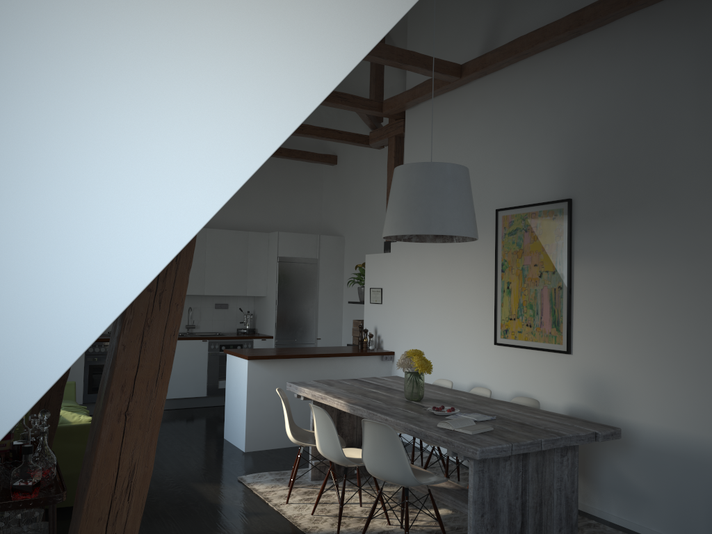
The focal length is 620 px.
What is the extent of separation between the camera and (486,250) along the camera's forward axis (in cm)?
552

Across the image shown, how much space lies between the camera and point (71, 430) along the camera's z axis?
417cm

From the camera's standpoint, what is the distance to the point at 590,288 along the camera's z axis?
4.54 meters

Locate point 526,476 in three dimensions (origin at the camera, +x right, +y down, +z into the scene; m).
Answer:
(0.98, 1.21, 3.55)

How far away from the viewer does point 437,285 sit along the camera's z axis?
610 cm

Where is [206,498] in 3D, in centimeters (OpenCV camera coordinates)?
(-110, 171, 456)

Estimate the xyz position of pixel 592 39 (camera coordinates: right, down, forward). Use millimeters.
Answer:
(1768, -1701, 4619)

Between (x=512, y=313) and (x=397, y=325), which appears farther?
(x=397, y=325)

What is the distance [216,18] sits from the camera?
47.1 inches

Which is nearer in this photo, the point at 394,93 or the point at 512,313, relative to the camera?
the point at 512,313

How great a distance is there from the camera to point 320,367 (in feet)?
20.7

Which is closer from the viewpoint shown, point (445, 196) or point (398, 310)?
point (445, 196)

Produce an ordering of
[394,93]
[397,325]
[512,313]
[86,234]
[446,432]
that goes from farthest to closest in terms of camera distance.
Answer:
[394,93], [397,325], [512,313], [446,432], [86,234]

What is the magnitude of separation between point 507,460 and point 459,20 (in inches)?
169

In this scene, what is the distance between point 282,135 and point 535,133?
4.22m

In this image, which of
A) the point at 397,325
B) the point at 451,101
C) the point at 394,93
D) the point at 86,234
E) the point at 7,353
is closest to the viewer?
the point at 7,353

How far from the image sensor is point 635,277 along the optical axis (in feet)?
13.9

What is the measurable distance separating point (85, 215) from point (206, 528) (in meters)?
3.46

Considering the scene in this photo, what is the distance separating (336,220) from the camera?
934 cm

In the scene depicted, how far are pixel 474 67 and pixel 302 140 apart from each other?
4.63m

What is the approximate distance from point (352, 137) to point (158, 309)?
661 cm

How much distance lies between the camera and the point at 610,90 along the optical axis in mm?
4456

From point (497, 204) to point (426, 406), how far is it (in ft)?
6.76
